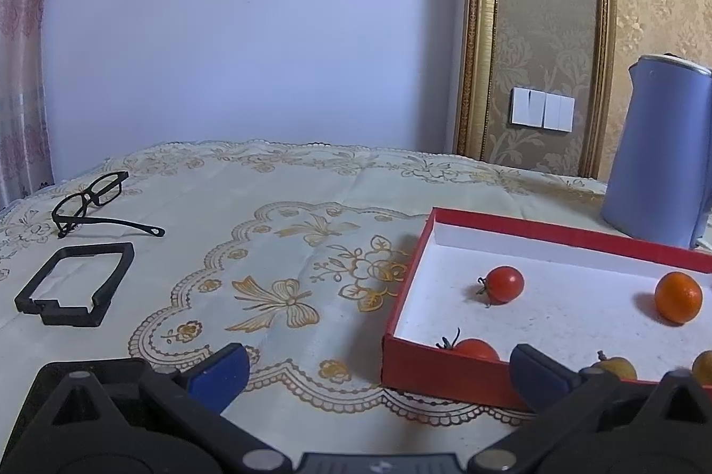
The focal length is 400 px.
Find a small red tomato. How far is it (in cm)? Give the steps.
Location: (504, 282)
Edge pixels: (491, 270), (512, 299)
Size in the image = sqrt((512 - 491)**2 + (299 - 270)**2) = 36 px
Physical size ~ 2.5 cm
Distance = focal length * physical size / size in the image = 400 * 2.5 / 36 = 27.8 cm
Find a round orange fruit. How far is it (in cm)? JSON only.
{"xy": [678, 296], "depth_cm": 23.7}
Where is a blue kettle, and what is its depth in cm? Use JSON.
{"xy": [661, 186], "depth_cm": 36.9}
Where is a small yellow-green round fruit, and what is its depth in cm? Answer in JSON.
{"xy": [628, 370], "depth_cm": 17.0}
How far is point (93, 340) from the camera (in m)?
0.199
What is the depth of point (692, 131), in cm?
33.1
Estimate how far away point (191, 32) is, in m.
0.805
